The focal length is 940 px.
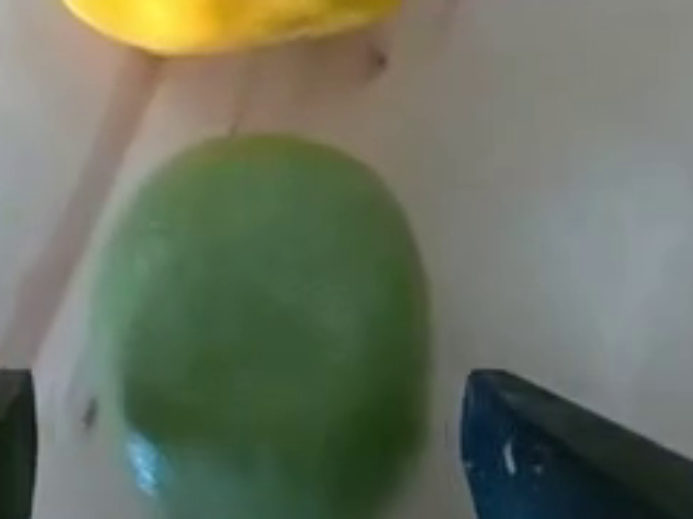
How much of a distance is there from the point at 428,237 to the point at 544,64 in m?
0.035

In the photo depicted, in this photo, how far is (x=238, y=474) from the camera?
108mm

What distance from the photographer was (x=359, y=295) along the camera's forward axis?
113 mm

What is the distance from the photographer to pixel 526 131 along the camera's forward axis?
0.521ft

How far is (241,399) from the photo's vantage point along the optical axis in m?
0.107

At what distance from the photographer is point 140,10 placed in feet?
0.424

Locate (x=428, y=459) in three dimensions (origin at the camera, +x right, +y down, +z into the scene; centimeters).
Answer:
(1.2, 3.0, 14.6)

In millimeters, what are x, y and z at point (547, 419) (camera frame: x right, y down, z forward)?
(19, 15, 95)

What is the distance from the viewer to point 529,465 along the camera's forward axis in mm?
94

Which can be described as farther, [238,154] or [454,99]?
[454,99]

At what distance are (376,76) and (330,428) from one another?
7.2 cm

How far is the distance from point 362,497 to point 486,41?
83 mm

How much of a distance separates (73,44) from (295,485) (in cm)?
9.4

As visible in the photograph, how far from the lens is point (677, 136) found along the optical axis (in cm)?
15.9

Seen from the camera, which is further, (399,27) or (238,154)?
(399,27)

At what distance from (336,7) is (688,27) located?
0.063m

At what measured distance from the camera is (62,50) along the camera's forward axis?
0.161 meters

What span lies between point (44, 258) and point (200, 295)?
0.180ft

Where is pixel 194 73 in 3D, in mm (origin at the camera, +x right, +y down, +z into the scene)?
(-27, -32, 161)

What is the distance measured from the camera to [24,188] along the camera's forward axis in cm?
15.5
